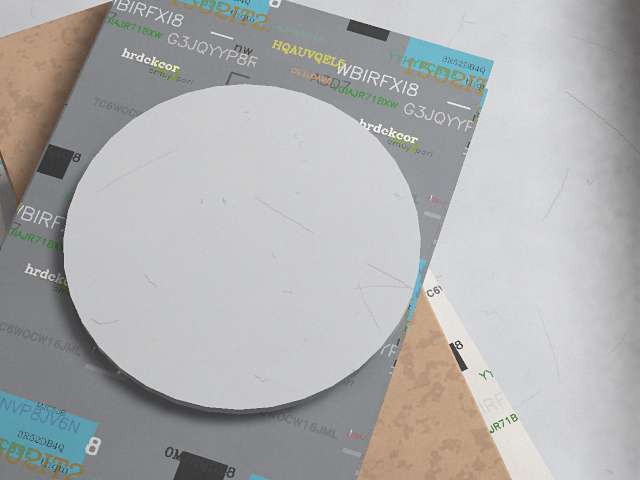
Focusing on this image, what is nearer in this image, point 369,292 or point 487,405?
point 369,292

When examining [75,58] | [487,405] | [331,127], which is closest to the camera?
[331,127]

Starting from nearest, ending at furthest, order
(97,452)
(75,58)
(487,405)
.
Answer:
(97,452)
(75,58)
(487,405)

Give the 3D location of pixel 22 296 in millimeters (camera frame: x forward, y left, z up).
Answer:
(461, 84, -16)

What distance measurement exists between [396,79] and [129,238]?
0.310 feet

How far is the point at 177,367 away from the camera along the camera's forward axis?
0.448 metres

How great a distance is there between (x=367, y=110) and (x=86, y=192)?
87 mm

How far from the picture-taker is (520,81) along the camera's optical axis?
639 millimetres

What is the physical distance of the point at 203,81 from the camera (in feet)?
1.608

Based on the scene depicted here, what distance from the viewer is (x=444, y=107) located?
487 millimetres

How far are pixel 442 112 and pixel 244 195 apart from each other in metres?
0.065

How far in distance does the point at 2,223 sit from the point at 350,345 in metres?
0.193

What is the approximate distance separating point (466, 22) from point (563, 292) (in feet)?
0.395

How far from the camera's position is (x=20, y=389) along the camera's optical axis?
1.474 feet

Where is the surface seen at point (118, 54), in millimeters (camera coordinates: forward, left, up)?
(494, 61, 56)

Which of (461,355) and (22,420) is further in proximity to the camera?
(461,355)

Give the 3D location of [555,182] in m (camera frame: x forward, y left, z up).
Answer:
(0.621, -0.089, 0.022)

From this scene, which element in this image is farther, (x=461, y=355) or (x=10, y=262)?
(x=461, y=355)

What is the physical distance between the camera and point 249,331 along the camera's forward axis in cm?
45.3

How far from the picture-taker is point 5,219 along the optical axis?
0.585 m

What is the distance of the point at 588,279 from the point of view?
0.604 m

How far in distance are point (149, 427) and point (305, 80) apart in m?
0.117

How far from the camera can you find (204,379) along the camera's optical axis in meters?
0.447
